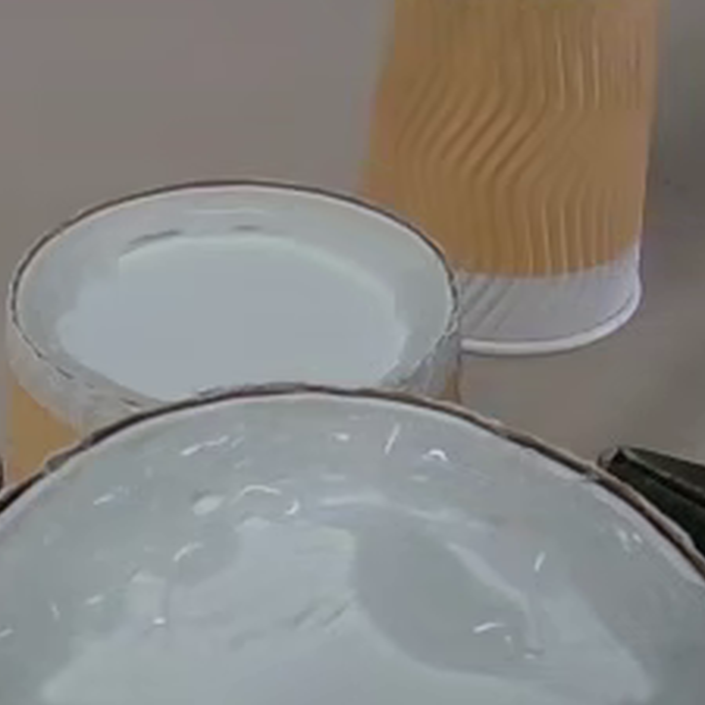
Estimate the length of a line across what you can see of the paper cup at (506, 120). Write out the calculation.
Real span: about 5.8 cm
Edge pixels: (376, 110), (651, 133)
Apparent span = sqrt((651 - 376)^2 + (133 - 110)^2) = 276 px
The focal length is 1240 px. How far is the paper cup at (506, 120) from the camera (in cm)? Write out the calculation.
Depth = focal length * real span / apparent span = 1240 * 5.8 / 276 = 26.1 cm
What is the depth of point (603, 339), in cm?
27.4
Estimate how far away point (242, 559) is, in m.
0.075
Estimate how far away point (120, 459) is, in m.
0.079
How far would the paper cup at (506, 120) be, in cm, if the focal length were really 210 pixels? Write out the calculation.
Depth = focal length * real span / apparent span = 210 * 5.8 / 276 = 4.4 cm
